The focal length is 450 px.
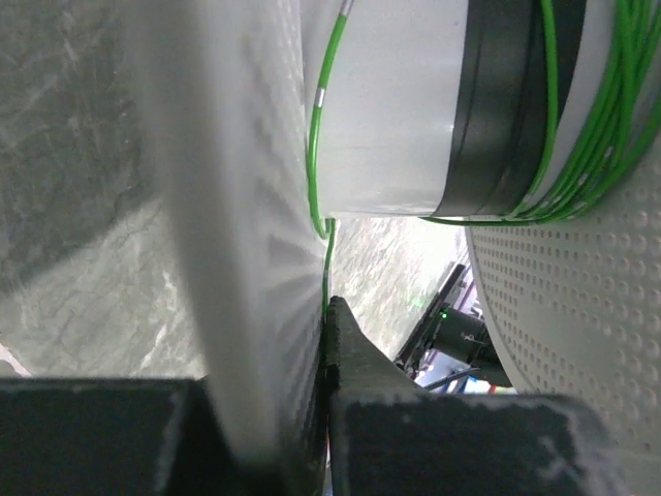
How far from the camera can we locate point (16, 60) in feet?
0.352

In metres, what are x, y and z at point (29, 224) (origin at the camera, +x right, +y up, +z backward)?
(-0.082, 0.006, -0.123)

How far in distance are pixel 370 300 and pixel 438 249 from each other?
17.2 centimetres

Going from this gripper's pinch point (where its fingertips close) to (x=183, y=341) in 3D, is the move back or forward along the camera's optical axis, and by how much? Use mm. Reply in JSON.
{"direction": "forward", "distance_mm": 45}

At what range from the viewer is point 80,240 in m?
0.137

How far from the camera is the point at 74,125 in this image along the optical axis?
0.407 ft

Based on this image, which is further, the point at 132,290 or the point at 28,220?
the point at 132,290

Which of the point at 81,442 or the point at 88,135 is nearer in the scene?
the point at 81,442

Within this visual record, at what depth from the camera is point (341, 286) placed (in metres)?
0.317

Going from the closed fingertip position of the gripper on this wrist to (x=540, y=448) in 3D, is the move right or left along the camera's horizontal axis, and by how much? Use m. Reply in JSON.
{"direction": "right", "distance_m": 0.017}

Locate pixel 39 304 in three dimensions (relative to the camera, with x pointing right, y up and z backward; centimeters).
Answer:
(-8.6, -1.7, -13.4)

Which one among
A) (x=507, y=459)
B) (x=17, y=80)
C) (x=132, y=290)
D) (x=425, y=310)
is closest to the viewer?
(x=507, y=459)

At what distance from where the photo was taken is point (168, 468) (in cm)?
3.4

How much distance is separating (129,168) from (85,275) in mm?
37

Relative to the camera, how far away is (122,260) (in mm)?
153

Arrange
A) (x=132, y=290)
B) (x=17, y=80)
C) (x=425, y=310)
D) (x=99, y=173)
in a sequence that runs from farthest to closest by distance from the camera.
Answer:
(x=425, y=310)
(x=132, y=290)
(x=99, y=173)
(x=17, y=80)

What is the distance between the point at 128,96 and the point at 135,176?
0.025m

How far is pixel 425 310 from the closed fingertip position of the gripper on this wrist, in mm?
444

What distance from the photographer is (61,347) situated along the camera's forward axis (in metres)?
0.145

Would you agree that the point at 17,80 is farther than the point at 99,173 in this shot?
No

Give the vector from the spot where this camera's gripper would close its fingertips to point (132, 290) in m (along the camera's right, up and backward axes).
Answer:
(-0.069, 0.003, -0.012)

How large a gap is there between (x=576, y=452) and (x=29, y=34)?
13.5 centimetres

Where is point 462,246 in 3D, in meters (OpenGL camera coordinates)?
(0.186, 0.002, -0.625)

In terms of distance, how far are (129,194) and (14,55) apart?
0.050m

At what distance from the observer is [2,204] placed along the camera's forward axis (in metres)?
0.116

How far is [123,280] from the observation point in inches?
6.15
